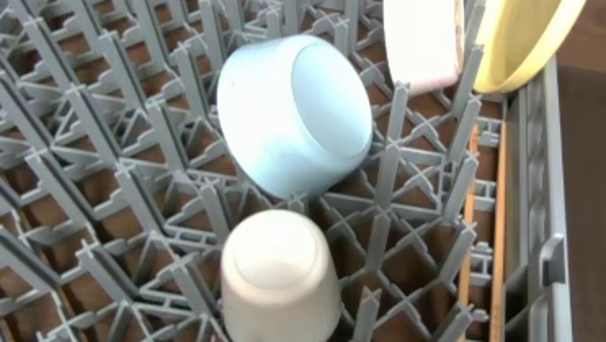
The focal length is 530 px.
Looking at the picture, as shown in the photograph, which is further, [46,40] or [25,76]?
[25,76]

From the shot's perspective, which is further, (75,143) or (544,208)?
(75,143)

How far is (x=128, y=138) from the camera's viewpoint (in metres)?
0.460

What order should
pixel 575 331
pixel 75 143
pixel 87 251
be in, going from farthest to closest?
pixel 75 143, pixel 575 331, pixel 87 251

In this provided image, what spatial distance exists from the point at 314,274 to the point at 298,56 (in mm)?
147

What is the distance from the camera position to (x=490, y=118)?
17.81 inches

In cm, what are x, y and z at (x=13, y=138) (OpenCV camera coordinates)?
(-22.4, -2.5, 46.1)

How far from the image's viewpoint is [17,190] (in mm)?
446

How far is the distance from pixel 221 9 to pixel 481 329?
1.254 feet

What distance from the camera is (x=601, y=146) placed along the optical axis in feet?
1.480

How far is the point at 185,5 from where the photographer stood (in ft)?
1.745

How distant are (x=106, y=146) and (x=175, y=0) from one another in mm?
170

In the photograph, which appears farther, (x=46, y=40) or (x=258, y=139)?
(x=46, y=40)

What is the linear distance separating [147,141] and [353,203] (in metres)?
0.174

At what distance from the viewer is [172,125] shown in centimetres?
39.8

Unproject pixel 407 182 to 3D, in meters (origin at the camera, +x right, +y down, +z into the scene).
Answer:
(0.084, 0.009, 0.415)

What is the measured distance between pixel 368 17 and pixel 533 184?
0.265 meters

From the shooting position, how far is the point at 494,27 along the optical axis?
46.4cm

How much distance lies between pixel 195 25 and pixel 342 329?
13.04 inches

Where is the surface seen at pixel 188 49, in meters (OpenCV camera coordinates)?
(-0.080, -0.087, 0.405)

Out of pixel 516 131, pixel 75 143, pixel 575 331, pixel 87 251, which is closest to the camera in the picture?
pixel 87 251

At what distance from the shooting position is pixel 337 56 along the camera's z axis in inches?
15.24

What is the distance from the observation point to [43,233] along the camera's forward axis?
0.412 metres
